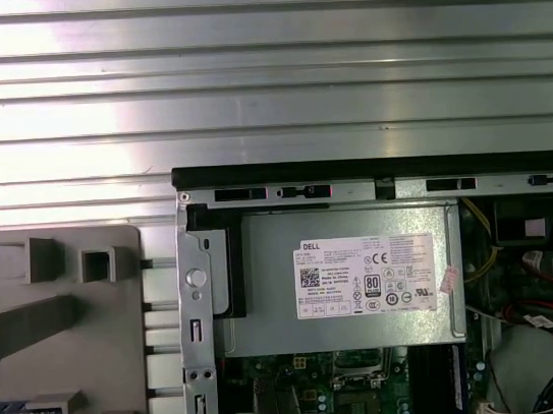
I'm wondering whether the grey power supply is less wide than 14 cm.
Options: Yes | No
Yes
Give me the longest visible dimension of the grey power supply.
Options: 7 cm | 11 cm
11 cm
